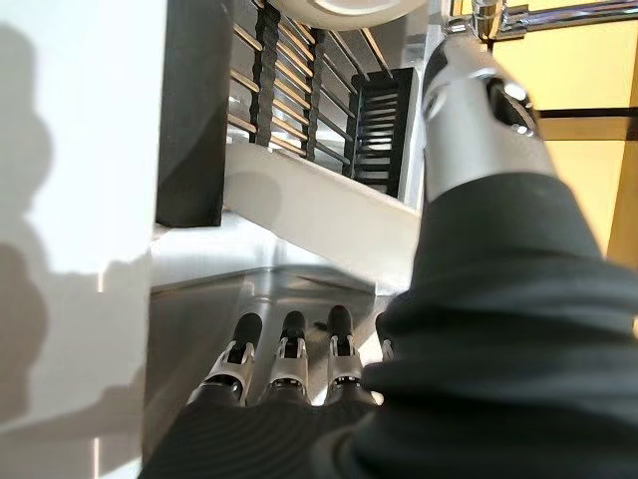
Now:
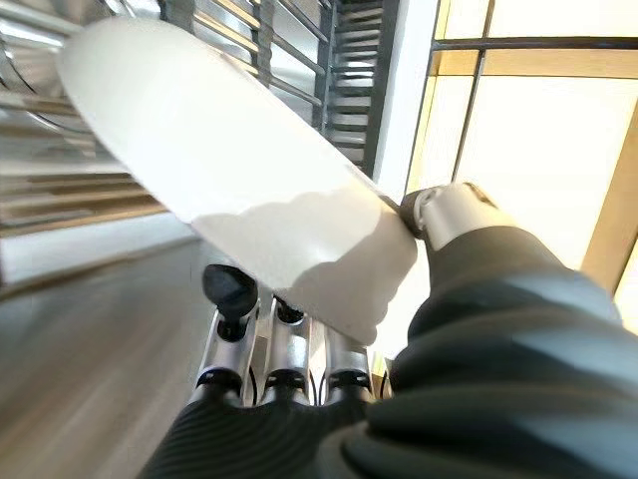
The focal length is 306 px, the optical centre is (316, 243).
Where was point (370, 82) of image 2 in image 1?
[389, 146]
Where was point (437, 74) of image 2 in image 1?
hidden
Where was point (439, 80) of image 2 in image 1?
hidden
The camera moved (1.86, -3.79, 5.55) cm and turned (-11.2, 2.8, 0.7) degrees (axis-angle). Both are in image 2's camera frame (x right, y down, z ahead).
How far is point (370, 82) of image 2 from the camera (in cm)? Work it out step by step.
Same point in image 1: (389, 146)
Lens distortion: small
With the camera's turn undone = (389, 146) rotated by (11.2, -2.8, -0.7) degrees = (377, 75)
Parallax in x = 377 - 370 = 7 px, too small to triangulate
Depth: about 32.5 cm
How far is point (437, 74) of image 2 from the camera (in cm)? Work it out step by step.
Same point in image 1: hidden, so can't triangulate
Depth: about 42.5 cm
